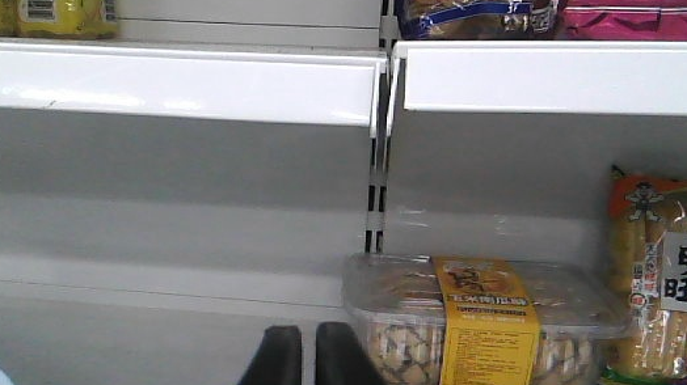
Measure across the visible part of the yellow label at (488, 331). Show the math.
Actual span ≈ 7.2 cm
Endpoints: (445, 332), (538, 330)
Span in pixels = √((538 - 445)² + (332 - 330)²) = 93 px
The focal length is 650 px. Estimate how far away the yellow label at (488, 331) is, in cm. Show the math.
Distance from the camera = focal length × actual span / span in pixels = 650 × 7.2 / 93 = 50.3 cm
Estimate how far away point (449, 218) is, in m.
0.669
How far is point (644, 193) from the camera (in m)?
0.598
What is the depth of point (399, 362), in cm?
56.5
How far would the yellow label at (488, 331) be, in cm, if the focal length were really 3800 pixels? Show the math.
Distance from the camera = focal length × actual span / span in pixels = 3800 × 7.2 / 93 = 294.2 cm
